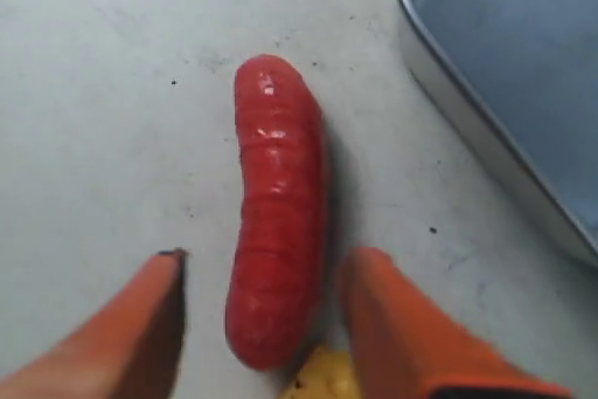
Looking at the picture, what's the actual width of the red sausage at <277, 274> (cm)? 2.6 cm
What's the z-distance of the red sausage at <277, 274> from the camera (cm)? 16.5 cm
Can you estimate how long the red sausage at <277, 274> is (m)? 0.095 m
